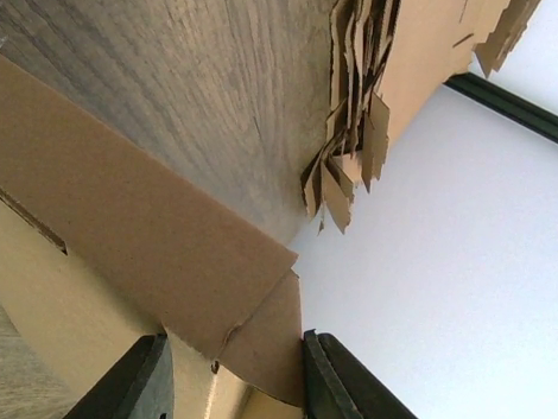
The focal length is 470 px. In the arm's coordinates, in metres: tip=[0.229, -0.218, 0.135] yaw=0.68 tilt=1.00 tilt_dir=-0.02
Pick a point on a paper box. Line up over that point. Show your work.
Paper box: pixel (99, 248)
Going straight down, the gripper lands at: (236, 359)
Gap right in the picture ≈ -0.002 m
Gap up in the picture ≈ 0.008 m
Picture right, in the arm's axes = (cos(yaw), sin(yaw)) = (cos(0.68), sin(0.68)) = (0.778, 0.629)
Picture up, in the arm's axes = (-sin(yaw), cos(yaw)) = (-0.629, 0.778)
Move = gap right × picture right + gap up × picture up = -0.002 × (0.778, 0.629) + 0.008 × (-0.629, 0.778) = (-0.007, 0.005) m
Target = tip + move = (0.229, -0.218) + (-0.007, 0.005) = (0.222, -0.213) m
Distance to move = √((-0.007)² + 0.005²) = 0.009 m
Lined up already (within 0.02 m)? 0.009 < 0.02, so yes
